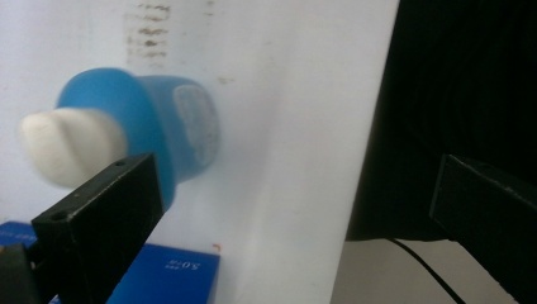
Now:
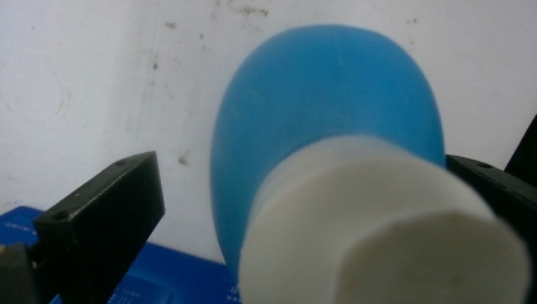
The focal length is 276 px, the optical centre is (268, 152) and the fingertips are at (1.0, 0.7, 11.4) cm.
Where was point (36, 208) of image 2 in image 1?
[21, 221]
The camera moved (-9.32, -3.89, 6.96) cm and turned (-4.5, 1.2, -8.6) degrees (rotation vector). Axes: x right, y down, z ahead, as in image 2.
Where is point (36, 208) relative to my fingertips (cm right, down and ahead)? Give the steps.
Same point in image 1: (21, 221)
Lens distortion: small
Without the rotation = (21, 221) rotated by (4.5, -1.2, 8.6) degrees = (7, 161)
Shift in y = 161 - 208 = -47 px
Pixels from centre = 161 - 152 = 9 px
Depth = (focal length * move down - pixels from centre * move ahead) / shift = (276 * (-3.89) - 9 * 6.96) / (-47) = (-1073.64 - 62.64) / (-47) = -1136.28 / (-47) = 24.2 cm
Right of the camera: about -20.7 cm
Down from the camera: about 4.9 cm
From the fingertips = (right, down, depth) - fingertips = (-20.7, 4.9, 24.2) - (1.0, 0.7, 11.4) = (-21.7, 4.2, 12.8) cm
Would closing now pinch that exact spot? no
